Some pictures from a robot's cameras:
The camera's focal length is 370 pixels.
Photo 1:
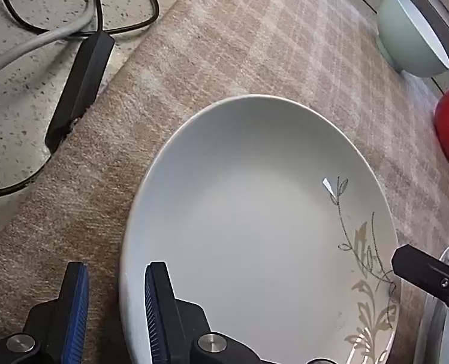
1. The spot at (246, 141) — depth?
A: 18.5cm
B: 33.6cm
A: 18.5cm
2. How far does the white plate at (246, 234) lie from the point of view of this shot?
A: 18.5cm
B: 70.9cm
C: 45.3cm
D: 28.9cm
A: 18.5cm
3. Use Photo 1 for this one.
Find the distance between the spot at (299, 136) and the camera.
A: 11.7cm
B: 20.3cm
B: 20.3cm
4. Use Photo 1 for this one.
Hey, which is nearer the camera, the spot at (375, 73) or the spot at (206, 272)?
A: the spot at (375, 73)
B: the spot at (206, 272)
B: the spot at (206, 272)
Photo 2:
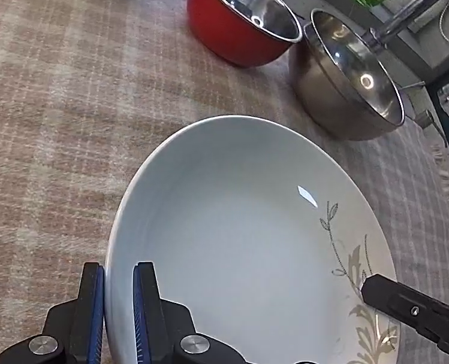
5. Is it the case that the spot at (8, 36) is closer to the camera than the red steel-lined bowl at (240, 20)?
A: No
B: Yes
B: Yes
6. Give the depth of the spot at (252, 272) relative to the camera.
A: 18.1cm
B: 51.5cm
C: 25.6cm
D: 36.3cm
A: 18.1cm
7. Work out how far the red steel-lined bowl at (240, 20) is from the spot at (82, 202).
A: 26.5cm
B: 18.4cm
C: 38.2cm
B: 18.4cm
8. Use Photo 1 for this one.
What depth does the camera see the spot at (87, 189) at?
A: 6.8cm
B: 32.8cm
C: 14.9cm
C: 14.9cm
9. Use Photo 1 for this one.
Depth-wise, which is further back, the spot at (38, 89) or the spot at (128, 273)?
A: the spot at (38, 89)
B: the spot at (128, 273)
A: the spot at (38, 89)
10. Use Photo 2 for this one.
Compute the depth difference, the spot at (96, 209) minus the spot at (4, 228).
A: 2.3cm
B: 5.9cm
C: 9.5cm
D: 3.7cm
D: 3.7cm
